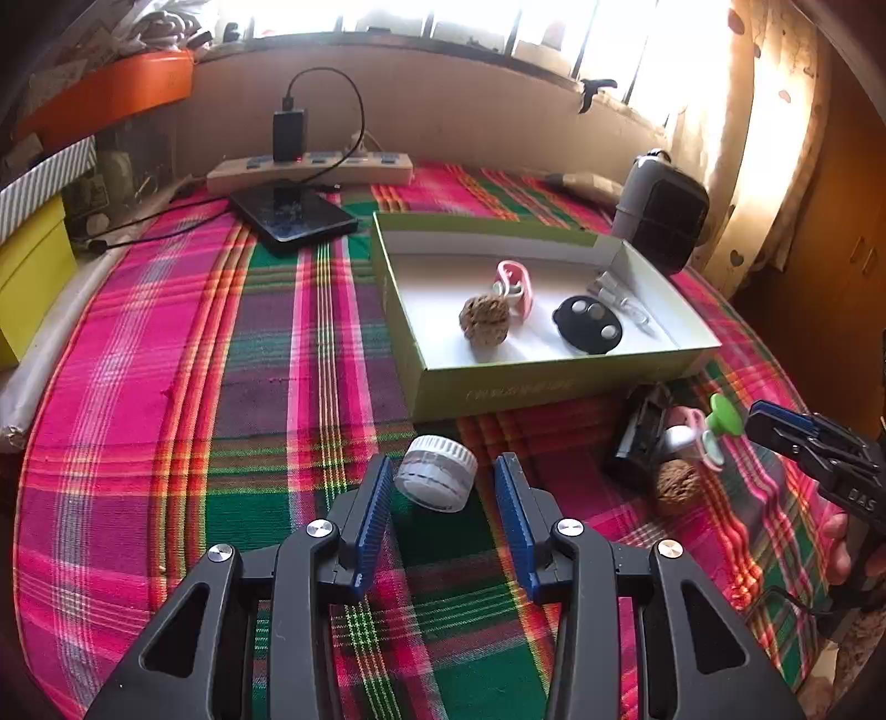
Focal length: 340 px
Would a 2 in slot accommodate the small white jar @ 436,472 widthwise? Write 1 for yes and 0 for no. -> 1
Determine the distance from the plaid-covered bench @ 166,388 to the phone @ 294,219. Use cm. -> approx 17.7 cm
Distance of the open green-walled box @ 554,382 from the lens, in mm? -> 156 mm.
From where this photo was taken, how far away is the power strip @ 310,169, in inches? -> It's 12.5 in away.
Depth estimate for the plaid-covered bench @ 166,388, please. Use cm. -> Estimated at 13.3 cm.
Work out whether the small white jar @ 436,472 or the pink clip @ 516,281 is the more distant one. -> The pink clip, I'd say.
